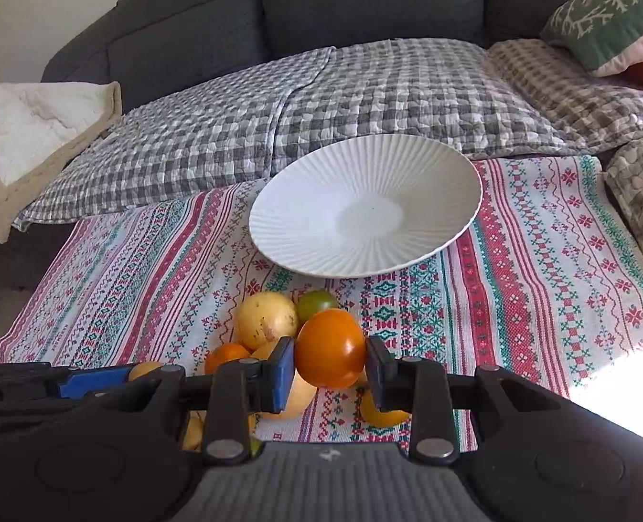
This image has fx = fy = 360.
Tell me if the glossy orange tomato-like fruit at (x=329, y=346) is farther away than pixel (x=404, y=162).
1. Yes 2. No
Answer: 2. No
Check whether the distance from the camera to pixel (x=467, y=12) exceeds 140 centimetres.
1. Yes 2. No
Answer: 2. No
